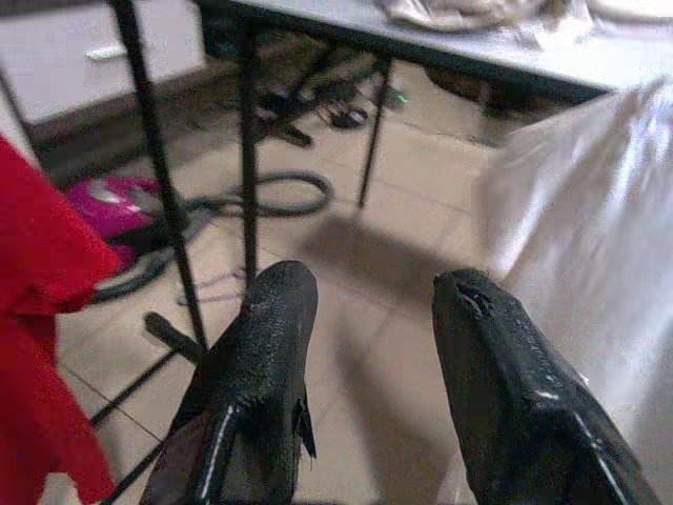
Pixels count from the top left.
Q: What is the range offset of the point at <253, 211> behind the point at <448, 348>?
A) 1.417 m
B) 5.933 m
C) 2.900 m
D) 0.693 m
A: D
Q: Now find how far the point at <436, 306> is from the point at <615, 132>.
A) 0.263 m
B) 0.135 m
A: A
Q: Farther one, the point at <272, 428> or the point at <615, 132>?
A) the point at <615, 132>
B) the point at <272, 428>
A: A
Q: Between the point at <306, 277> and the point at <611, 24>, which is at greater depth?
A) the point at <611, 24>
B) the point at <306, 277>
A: A
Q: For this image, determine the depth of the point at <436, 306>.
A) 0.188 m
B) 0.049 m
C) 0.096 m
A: C
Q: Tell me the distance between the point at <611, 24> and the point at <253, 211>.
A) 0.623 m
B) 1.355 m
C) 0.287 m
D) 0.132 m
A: A
